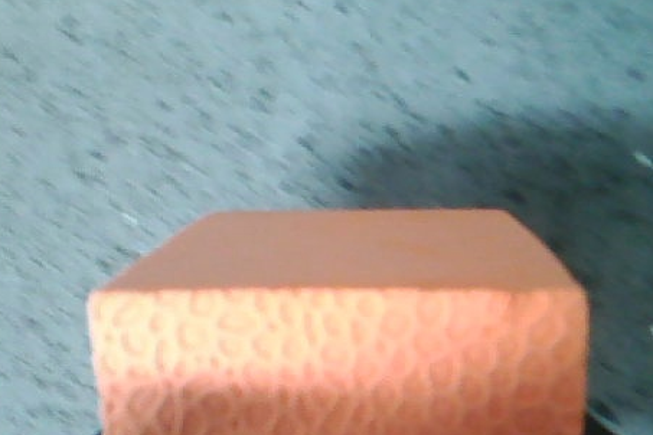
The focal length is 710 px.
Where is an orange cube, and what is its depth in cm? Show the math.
Position in the image: (342, 392)
Edges: (103, 407), (583, 407)
Apparent span = 583 - 103 = 480 px
Physical span ~ 5.9 cm
Distance from the camera = focal length * physical span / apparent span = 710 * 5.9 / 480 = 8.7 cm
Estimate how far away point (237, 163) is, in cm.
18.7
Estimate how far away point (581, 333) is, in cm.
8.4
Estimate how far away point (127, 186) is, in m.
0.20
